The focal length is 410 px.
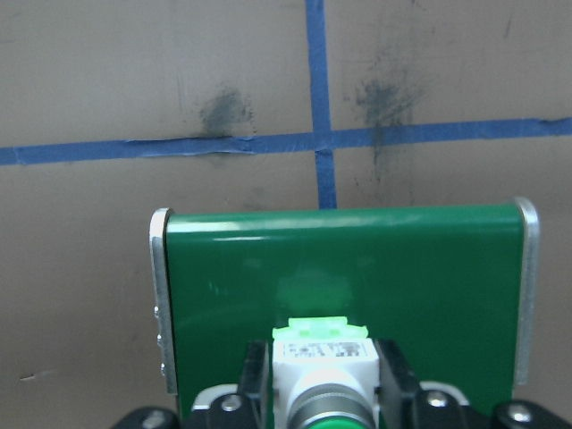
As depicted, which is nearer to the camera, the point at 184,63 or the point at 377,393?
the point at 377,393

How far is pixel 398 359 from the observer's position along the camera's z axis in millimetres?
138

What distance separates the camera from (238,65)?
22.7 centimetres

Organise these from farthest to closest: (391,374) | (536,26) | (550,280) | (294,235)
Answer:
(550,280) → (536,26) → (294,235) → (391,374)

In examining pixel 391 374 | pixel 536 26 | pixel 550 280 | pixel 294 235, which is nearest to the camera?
pixel 391 374

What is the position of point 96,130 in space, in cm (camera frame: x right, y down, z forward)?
(-11.0, -4.6, 23.3)

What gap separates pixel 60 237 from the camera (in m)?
0.24

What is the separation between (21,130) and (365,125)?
0.19 metres

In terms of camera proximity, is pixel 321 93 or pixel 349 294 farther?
pixel 321 93

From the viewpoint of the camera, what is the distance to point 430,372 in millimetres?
182

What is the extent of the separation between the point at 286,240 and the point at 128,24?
0.15 meters

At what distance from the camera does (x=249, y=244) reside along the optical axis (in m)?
0.17

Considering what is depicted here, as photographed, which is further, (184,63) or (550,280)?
(550,280)

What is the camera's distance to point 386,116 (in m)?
0.23

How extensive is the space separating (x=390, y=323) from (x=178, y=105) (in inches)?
6.27

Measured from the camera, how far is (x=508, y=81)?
22.8 cm

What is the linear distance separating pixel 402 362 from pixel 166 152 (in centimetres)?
16.9

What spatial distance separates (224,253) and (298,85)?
0.353 feet

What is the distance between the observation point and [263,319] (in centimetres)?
17.9

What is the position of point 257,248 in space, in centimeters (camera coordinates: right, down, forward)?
(-1.4, 1.5, 17.4)

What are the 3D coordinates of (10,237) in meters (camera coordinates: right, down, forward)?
(-0.167, 0.015, 0.245)

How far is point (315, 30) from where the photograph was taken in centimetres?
22.3

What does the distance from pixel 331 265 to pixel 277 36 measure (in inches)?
5.12
